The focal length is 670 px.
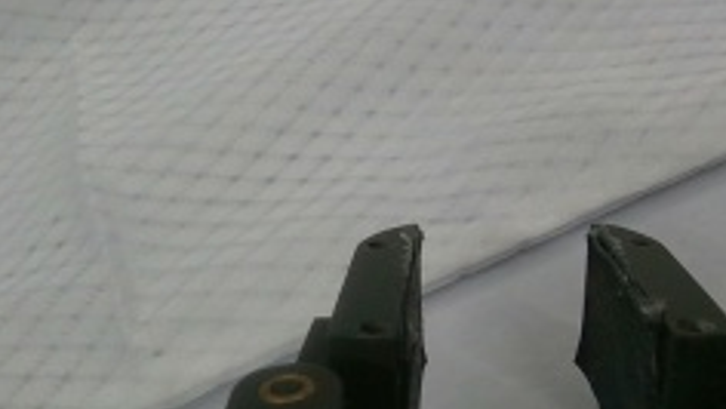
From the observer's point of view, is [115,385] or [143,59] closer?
[115,385]

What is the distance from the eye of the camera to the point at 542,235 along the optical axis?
141mm

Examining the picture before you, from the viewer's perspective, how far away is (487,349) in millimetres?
132

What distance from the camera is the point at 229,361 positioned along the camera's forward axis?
14.9cm

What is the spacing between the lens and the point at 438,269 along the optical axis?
5.64 inches

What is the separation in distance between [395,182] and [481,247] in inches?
1.14

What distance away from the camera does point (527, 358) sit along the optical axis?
0.129m

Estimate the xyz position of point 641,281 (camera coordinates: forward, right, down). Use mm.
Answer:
(78, 34, 9)

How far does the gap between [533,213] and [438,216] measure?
0.85 inches

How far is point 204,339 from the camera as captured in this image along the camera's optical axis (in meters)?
0.154

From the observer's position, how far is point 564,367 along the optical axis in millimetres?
126

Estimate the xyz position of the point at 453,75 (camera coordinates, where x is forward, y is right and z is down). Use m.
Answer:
(0.170, 0.023, -0.032)

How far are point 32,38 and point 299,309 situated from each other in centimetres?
13.4

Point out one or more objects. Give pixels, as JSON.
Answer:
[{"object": "bag", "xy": [281, 93]}]

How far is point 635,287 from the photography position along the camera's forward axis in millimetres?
77

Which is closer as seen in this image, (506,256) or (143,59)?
(506,256)

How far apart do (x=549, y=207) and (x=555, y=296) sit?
0.021 meters
